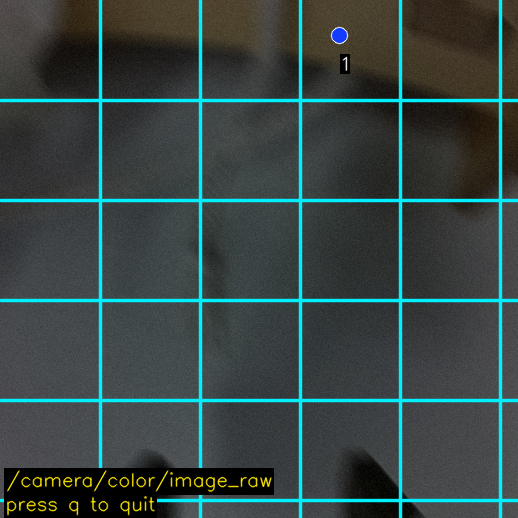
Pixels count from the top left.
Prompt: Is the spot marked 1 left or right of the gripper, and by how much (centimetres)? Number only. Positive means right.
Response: 2.0

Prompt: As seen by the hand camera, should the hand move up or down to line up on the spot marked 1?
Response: up

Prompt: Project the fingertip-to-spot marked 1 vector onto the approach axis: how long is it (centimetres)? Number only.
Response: 3.7

